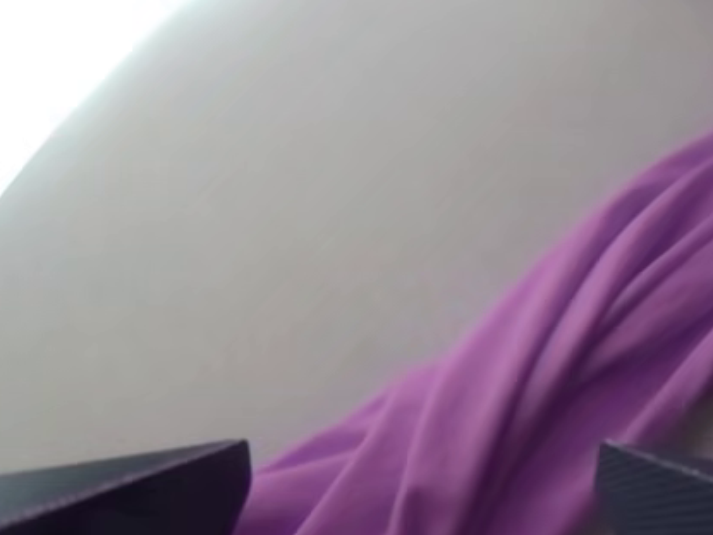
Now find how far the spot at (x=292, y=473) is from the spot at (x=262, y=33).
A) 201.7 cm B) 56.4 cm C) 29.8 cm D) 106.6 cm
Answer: C
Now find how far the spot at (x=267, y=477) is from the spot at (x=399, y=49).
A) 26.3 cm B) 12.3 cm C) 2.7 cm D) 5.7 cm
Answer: A
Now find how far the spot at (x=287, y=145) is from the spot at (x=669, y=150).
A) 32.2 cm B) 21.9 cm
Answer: B
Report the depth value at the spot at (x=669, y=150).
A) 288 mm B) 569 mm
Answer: A
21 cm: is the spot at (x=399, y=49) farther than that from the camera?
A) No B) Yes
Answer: B
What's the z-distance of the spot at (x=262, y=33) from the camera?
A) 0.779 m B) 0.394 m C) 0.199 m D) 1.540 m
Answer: B
